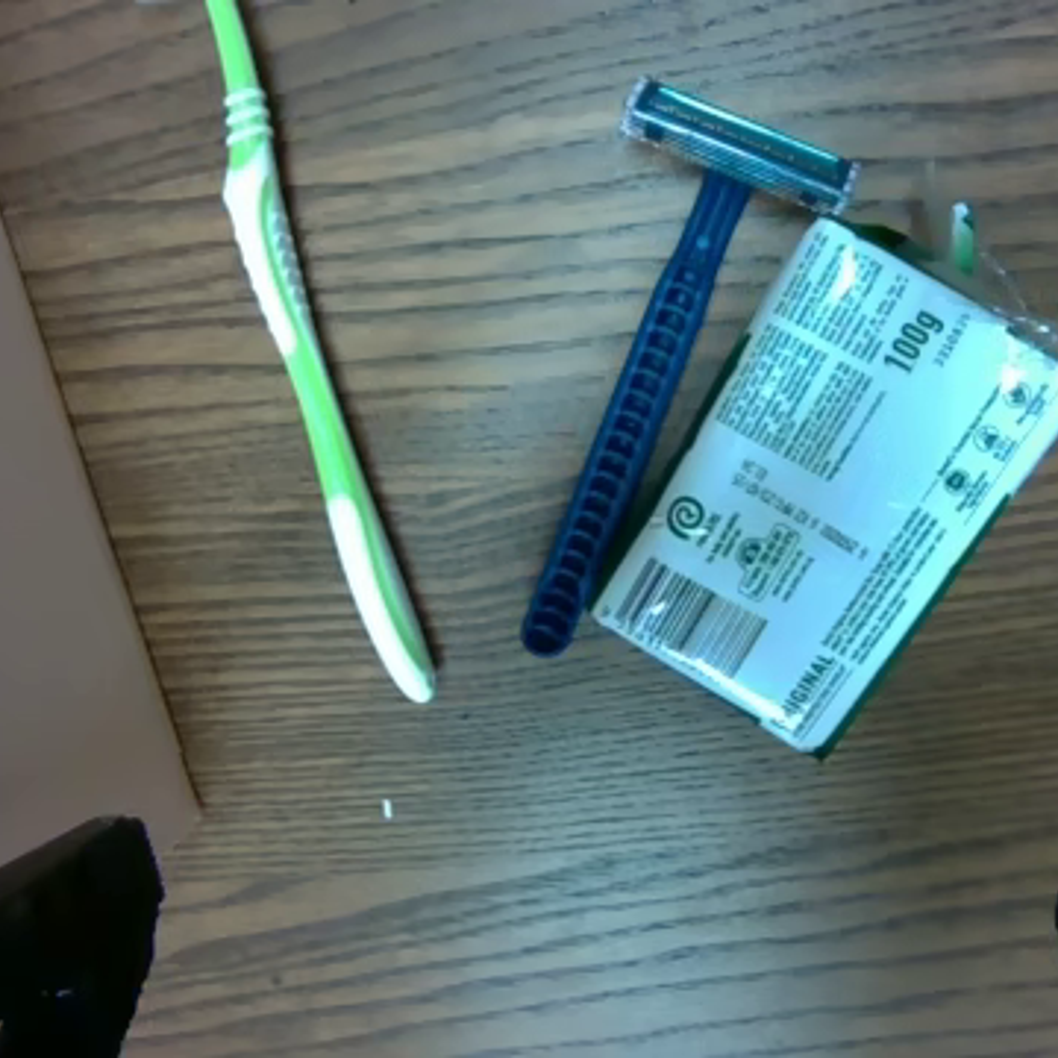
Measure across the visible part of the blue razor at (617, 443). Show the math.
Real span ≈ 11.4 cm
Edge pixels: (532, 650), (749, 123)
Apparent span = √((749 − 532)² + (650 − 123)²) = 570 px
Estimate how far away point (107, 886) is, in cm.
8.7
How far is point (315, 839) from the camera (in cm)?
23.2
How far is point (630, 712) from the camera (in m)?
0.215
